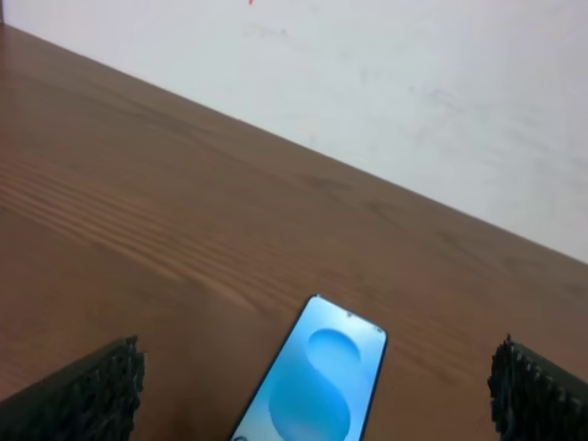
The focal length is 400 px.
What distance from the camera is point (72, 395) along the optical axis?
0.073 m

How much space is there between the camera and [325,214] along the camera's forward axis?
47.3 cm

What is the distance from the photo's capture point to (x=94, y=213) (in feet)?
1.153

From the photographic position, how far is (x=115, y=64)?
23.87 inches

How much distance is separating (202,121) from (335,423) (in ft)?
1.439

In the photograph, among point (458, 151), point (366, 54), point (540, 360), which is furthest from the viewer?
point (458, 151)

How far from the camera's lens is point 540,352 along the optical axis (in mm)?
391

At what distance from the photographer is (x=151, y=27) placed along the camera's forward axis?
0.570 meters

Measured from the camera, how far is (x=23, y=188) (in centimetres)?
34.9

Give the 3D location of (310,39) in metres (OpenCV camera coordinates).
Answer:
(0.023, -0.244, 0.535)

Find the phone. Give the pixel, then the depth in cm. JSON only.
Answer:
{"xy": [320, 373], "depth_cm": 28.1}

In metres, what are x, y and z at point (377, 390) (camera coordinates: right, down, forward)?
(0.063, 0.127, 0.294)

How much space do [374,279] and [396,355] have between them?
0.298 feet

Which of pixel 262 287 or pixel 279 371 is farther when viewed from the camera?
pixel 262 287

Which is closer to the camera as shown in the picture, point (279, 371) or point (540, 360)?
point (540, 360)

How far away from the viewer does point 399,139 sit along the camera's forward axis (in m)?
0.577

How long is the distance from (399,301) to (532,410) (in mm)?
319

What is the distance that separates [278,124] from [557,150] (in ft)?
1.332
